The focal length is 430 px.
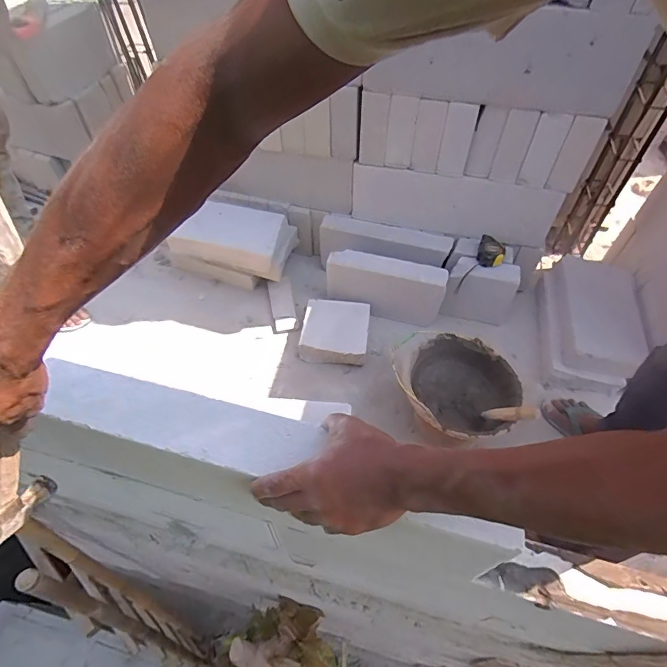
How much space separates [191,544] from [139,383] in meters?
0.610

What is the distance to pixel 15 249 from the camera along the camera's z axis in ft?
4.007

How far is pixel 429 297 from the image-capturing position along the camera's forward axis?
1313mm

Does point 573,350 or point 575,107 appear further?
point 573,350

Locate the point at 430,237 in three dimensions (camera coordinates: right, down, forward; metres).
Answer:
(0.301, -0.297, 1.318)

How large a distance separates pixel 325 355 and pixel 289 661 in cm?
95.0

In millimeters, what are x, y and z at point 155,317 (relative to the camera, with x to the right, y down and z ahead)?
(-560, -50, 1340)

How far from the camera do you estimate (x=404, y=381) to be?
1030 millimetres

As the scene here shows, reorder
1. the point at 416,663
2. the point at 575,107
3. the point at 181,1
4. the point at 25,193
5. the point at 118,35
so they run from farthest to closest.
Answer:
the point at 416,663
the point at 25,193
the point at 118,35
the point at 181,1
the point at 575,107

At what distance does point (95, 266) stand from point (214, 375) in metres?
1.014

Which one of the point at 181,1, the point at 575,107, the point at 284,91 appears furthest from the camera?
the point at 181,1

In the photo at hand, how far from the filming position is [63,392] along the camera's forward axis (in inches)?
19.51

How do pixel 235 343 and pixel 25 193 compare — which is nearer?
pixel 235 343

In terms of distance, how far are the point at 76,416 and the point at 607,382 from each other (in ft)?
4.072

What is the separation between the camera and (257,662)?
1.334 metres

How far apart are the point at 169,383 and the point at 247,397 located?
0.797 feet

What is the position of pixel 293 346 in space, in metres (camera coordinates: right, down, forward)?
(-0.123, 0.040, 1.313)

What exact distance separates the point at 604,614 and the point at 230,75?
0.713 metres

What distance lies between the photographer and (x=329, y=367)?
4.137 ft

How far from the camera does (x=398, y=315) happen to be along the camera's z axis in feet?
4.428

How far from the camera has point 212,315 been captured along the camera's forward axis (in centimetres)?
136.9

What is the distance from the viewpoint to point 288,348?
131.7 cm
